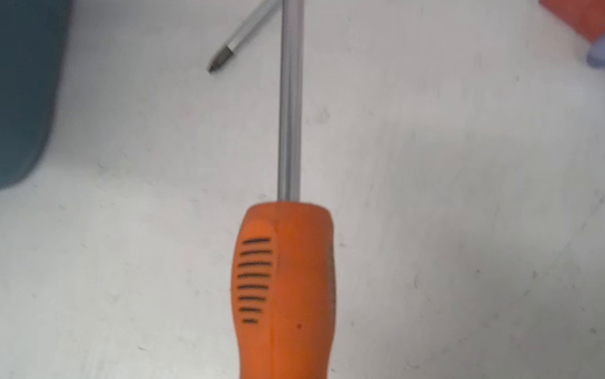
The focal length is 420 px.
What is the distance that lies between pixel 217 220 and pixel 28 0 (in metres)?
0.13

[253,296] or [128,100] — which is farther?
[128,100]

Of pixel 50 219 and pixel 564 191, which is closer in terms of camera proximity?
pixel 564 191

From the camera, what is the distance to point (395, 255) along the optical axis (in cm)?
15.1

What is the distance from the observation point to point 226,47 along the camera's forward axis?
0.19 meters

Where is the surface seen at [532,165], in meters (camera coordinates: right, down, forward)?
(0.071, -0.006, 0.147)

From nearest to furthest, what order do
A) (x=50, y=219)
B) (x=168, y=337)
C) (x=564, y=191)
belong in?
(x=564, y=191) → (x=168, y=337) → (x=50, y=219)

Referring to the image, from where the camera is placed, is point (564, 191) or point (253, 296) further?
point (564, 191)

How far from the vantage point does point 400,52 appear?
0.17 metres

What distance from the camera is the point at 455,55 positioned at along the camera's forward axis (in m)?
0.16

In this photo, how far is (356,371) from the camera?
14.5 centimetres

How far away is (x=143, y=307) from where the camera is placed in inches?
6.88

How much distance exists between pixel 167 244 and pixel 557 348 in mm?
144

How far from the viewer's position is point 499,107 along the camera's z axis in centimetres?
15.4

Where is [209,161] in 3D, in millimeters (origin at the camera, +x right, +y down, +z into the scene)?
(-40, -10, 181)

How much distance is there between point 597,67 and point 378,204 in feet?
0.23

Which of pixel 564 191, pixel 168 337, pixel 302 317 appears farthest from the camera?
pixel 168 337

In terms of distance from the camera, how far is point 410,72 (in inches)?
6.49

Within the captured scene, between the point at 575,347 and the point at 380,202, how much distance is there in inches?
2.77

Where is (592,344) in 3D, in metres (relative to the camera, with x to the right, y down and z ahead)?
(0.084, 0.043, 0.131)

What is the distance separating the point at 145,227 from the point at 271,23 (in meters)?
0.10

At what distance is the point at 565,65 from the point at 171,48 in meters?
0.15

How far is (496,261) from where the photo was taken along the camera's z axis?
0.469 ft
